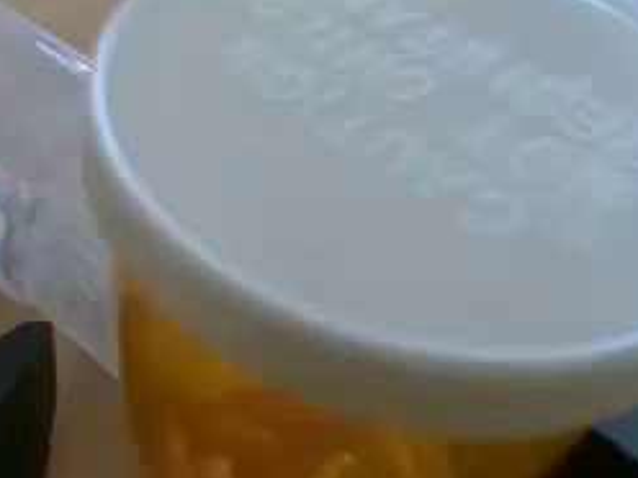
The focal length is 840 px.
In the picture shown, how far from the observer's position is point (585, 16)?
78 millimetres

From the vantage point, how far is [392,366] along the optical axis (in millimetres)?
55

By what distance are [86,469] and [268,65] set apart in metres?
0.07

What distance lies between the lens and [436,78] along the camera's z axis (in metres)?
0.07

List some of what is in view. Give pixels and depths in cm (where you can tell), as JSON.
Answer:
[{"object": "upright orange pill bottle", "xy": [348, 440]}, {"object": "white cap", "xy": [425, 155], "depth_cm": 6.3}]

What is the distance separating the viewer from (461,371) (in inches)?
2.17

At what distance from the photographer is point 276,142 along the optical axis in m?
0.06

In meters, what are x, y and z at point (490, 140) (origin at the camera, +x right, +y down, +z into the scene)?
(0.012, -0.007, 0.066)

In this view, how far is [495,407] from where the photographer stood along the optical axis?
0.06 metres

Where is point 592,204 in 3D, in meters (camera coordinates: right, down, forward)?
(0.019, -0.003, 0.064)

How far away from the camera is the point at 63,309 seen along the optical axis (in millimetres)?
106

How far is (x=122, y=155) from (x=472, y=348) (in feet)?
0.09

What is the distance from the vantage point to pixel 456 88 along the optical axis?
0.225ft
